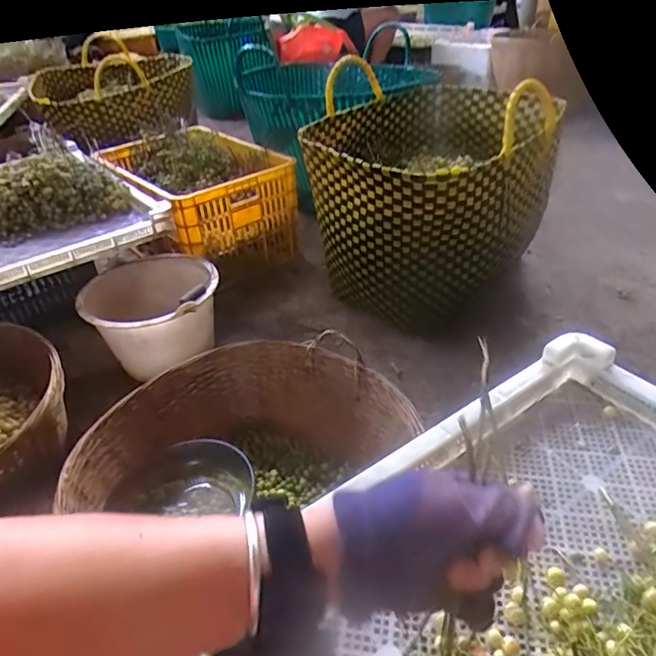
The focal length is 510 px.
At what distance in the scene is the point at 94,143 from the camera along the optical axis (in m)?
1.798

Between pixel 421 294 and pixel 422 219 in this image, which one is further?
pixel 421 294

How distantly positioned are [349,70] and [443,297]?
110.1 centimetres

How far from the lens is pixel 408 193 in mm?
1016

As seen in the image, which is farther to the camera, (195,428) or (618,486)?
(195,428)

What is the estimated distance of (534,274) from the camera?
1.394 m

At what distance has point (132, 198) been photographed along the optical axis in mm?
1305

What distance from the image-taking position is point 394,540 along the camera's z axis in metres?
0.278

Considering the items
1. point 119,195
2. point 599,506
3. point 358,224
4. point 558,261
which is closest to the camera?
point 599,506

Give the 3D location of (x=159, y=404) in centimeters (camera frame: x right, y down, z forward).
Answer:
(-30.7, 13.9, 92.1)

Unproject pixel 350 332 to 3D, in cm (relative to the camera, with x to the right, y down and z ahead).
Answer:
(5.8, 1.1, 130.7)

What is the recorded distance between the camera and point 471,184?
1003 mm

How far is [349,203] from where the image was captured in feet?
3.707

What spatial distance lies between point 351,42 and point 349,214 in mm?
1736

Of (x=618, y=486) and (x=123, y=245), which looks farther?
(x=123, y=245)

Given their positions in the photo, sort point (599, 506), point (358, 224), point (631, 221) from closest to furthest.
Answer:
point (599, 506), point (358, 224), point (631, 221)

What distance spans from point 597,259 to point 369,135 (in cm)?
76.3

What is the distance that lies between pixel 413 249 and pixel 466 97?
64.3 cm

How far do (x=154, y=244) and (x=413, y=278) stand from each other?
650mm

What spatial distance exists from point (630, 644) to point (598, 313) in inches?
40.31

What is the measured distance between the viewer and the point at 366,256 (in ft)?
3.840

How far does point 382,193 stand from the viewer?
1035mm

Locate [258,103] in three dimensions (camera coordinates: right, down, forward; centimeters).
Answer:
(-21.5, -69.5, 156.2)
